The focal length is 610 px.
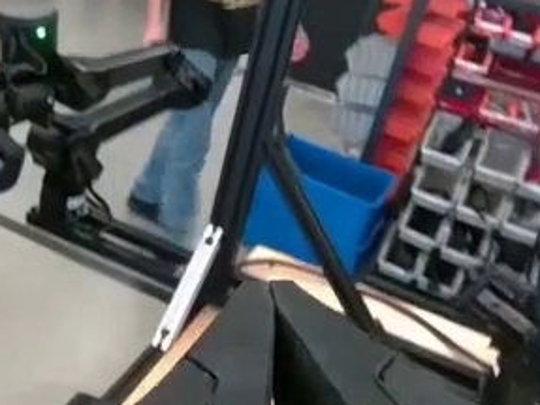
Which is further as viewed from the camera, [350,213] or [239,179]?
[350,213]

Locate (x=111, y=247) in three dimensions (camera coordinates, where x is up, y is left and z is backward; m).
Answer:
(-0.060, 0.211, -0.788)

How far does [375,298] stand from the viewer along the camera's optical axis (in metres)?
0.868

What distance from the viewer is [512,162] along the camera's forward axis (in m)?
2.125

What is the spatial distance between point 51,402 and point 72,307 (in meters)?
0.420

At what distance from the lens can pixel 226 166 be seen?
681mm

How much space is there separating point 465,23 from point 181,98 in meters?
1.689

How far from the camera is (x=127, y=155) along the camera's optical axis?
123.02 inches

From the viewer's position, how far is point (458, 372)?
727 mm

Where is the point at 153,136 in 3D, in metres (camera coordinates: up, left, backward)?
(0.374, 0.671, -3.403)

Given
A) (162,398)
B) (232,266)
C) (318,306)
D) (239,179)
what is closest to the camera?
(162,398)

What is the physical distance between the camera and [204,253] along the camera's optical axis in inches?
27.56

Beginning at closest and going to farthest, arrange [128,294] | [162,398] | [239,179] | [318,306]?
[162,398] < [318,306] < [239,179] < [128,294]

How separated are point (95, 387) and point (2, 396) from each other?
0.824ft

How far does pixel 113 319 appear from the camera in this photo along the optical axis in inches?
77.33

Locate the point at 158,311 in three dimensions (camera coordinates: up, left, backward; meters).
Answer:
(-0.376, 0.388, -2.070)

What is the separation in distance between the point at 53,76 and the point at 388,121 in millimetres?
2145

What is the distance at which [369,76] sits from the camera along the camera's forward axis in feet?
8.692

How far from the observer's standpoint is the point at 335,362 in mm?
74

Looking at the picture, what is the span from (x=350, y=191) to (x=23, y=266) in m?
1.308

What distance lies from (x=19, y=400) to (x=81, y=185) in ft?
3.447

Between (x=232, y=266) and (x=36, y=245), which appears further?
(x=36, y=245)

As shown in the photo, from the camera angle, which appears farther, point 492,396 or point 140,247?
point 140,247
